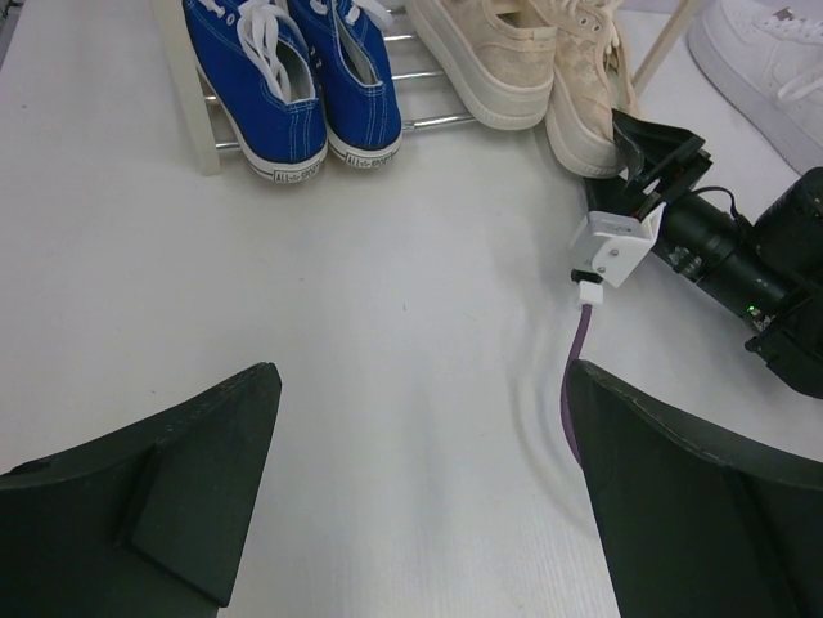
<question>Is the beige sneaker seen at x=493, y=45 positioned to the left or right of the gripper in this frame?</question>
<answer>Right</answer>
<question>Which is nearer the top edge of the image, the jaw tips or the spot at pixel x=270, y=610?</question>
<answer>The jaw tips</answer>
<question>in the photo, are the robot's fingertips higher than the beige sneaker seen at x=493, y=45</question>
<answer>No</answer>
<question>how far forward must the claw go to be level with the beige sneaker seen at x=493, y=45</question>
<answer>About 36.8 centimeters</answer>
